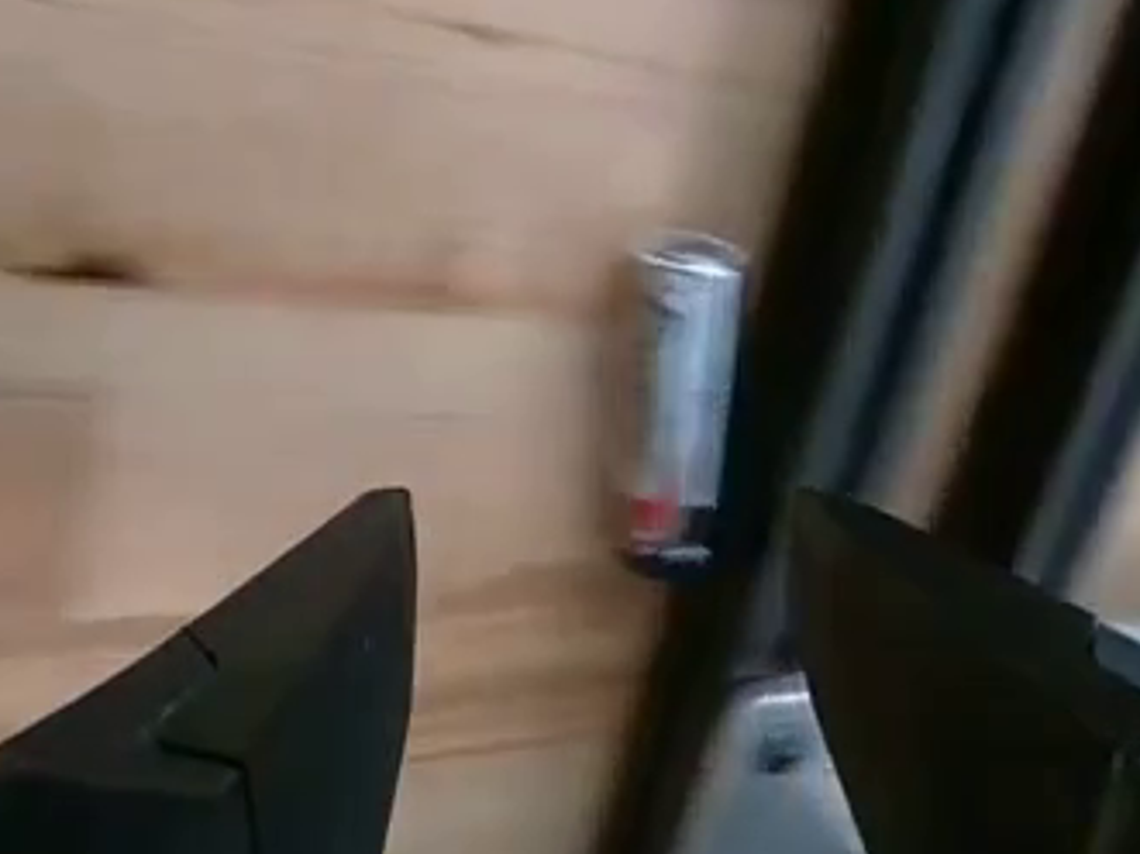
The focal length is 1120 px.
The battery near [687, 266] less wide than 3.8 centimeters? Yep.
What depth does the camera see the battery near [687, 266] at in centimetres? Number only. 16.3
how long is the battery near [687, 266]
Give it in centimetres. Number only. 5.5
